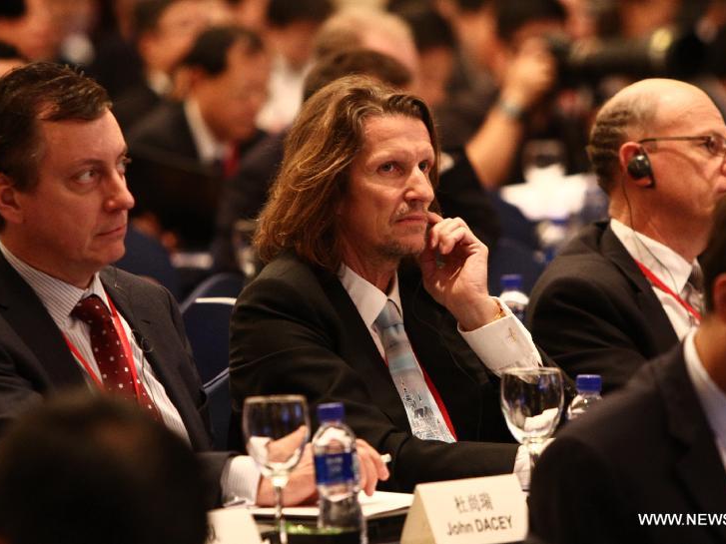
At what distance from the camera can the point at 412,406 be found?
6.45m

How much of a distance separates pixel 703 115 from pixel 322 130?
5.08ft

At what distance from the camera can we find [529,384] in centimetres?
532

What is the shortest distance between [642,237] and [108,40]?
1236 cm

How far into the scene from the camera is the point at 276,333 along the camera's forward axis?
6.21 m

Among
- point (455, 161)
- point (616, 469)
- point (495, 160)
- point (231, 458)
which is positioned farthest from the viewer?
point (495, 160)

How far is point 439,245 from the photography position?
268 inches

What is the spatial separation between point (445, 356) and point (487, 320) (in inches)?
5.3

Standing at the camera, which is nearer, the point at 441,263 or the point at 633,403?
the point at 633,403

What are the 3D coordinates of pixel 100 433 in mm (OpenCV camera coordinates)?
(-247, 152, 2576)

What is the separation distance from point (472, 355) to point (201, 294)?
188 centimetres

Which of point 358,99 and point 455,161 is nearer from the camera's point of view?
point 358,99

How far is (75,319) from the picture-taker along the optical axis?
595 cm

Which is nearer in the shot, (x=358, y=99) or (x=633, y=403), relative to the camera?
(x=633, y=403)

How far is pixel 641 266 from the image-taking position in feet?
24.4

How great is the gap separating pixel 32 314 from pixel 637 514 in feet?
6.56

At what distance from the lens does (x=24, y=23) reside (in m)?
13.9

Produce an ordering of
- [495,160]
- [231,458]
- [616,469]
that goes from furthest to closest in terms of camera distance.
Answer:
[495,160] → [231,458] → [616,469]

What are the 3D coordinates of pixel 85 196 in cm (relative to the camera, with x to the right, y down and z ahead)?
(-60, -17, 595)

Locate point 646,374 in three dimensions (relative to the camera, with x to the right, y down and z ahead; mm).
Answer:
(449, 163, 4336)

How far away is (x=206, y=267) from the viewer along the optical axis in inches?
470

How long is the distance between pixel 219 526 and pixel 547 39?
10099 mm

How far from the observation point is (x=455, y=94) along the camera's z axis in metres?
19.3
